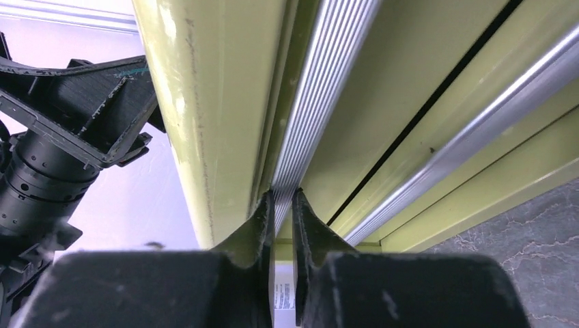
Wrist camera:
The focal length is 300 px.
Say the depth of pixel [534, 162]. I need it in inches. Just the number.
5.3
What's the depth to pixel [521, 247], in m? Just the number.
0.159
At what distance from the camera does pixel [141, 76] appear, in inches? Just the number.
7.7
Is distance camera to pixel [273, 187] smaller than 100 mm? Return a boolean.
False
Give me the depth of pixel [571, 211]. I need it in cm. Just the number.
13.7
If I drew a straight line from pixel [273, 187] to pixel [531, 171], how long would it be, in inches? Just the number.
4.8
